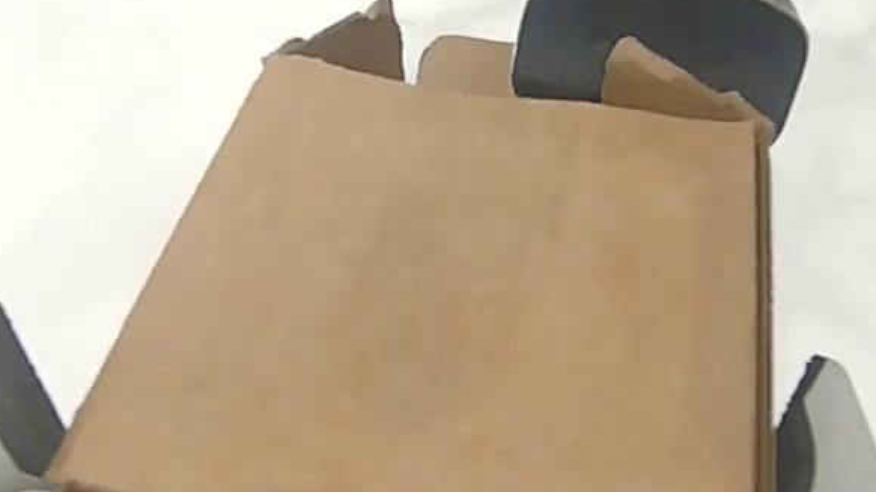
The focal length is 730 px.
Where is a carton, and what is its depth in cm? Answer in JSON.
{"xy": [444, 334], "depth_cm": 8.7}
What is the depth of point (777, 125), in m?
0.145
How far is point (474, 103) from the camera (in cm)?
11.3
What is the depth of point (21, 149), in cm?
23.1
